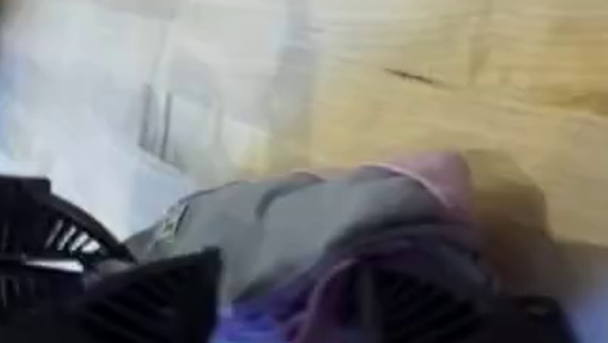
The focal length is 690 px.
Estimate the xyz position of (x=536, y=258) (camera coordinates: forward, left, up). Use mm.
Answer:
(245, -81, -31)

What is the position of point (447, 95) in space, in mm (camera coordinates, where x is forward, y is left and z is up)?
(279, -57, 30)

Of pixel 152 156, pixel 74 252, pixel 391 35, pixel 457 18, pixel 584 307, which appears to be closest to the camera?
pixel 584 307

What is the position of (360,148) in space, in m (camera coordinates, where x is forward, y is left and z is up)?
(0.317, -0.026, 0.010)

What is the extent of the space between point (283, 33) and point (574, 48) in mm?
167

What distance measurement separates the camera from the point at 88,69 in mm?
582

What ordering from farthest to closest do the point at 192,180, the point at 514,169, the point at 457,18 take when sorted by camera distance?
the point at 192,180
the point at 457,18
the point at 514,169

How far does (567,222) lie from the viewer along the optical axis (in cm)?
23.7

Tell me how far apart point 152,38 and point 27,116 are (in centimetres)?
28.7

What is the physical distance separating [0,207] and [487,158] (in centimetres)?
22.0

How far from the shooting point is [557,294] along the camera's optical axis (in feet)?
0.784

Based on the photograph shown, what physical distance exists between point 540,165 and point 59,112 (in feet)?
1.642

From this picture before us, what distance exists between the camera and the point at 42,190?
0.328 m

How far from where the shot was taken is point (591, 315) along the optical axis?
22.9 centimetres

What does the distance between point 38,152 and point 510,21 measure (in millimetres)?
541

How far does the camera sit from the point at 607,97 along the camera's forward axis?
0.746 feet

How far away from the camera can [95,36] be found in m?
0.568

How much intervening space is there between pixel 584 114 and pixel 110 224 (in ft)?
1.290

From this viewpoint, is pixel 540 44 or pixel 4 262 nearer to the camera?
pixel 540 44

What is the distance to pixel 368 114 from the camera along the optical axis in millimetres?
314

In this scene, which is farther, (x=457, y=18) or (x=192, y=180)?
(x=192, y=180)

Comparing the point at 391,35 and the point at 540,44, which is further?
the point at 391,35

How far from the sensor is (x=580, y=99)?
9.23 inches
